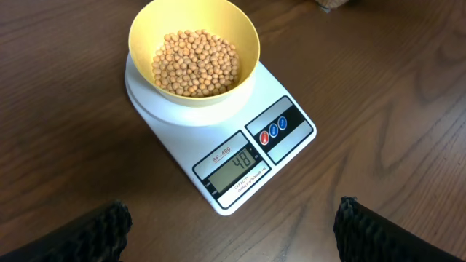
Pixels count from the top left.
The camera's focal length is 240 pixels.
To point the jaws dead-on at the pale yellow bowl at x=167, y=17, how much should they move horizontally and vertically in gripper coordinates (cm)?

6.9 centimeters to the left, then 7.2 centimeters up

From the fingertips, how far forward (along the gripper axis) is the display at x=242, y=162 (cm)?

About 14.3 centimeters

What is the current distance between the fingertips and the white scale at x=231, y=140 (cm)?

About 16.4 centimeters

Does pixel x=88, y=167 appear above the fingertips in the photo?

Yes

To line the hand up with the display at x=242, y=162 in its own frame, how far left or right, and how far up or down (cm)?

0.8 centimeters to the right, then 6.9 centimeters down

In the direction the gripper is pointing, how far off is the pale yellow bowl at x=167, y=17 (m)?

About 0.199 meters

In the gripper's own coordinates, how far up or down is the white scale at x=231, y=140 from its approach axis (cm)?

5.0 centimeters down

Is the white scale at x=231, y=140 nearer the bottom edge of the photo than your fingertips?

No

